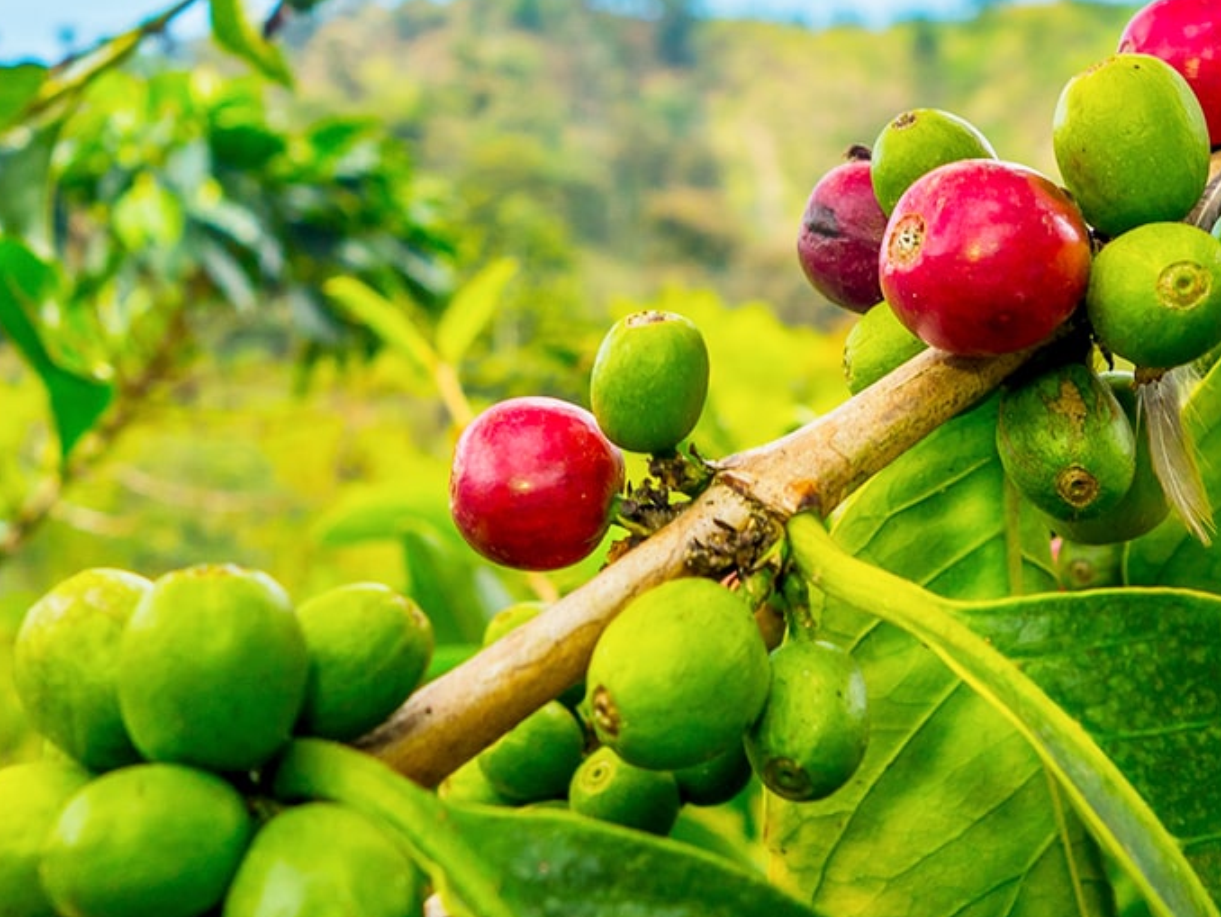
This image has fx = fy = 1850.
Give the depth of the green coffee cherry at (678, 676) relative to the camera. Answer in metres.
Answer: Approx. 0.119 m.
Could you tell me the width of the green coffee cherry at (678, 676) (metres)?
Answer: Approx. 0.013 m.
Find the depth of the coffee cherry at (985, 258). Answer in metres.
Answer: Approx. 0.132 m.
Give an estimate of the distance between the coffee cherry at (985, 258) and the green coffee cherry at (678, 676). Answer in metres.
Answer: Approx. 0.037 m.
